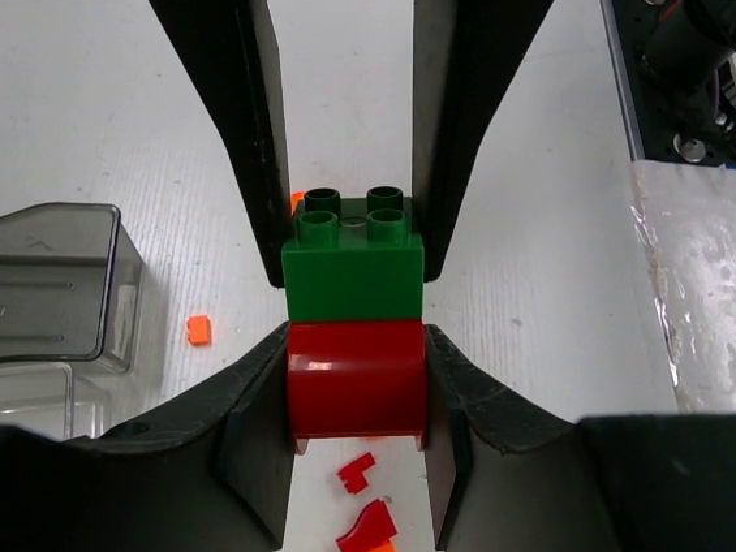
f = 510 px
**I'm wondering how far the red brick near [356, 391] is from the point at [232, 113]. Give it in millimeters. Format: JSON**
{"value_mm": 63}

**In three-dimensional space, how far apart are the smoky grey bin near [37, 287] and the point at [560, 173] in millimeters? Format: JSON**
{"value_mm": 370}

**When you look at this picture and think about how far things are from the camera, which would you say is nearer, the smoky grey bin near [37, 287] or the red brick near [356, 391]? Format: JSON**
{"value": "red brick"}

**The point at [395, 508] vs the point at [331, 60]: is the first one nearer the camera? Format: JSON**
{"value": true}

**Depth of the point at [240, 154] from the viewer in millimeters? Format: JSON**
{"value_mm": 99}

